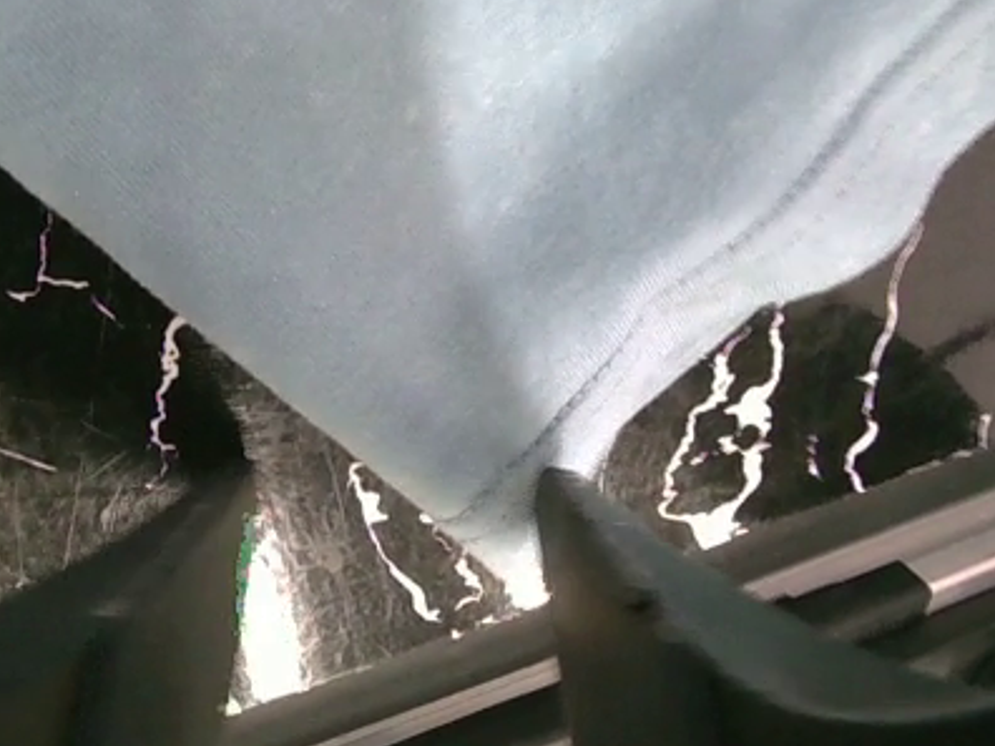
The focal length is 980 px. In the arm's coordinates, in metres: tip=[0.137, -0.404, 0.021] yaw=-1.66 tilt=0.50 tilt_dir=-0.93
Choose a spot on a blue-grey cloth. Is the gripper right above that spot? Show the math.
Blue-grey cloth: at (466, 79)
Where the gripper would land: (385, 485)
Offset right in the image ≈ 0.014 m
Offset up in the image ≈ 0.059 m
Image right, in the arm's axes = (cos(yaw), sin(yaw)) = (cos(-1.66), sin(-1.66)) = (-0.089, -0.996)
Image up, in the arm's axes = (-sin(yaw), cos(yaw)) = (0.996, -0.089)
Move = offset right · image right + offset up · image up = 0.014 · (-0.089, -0.996) + 0.059 · (0.996, -0.089) = (0.058, -0.019) m
Target = tip + move = (0.137, -0.404) + (0.058, -0.019) = (0.195, -0.423) m
Distance to move = √(0.058² + (-0.019)²) = 0.061 m
Lined up (within 0.02 m)? 0.061 ≥ 0.02, so no
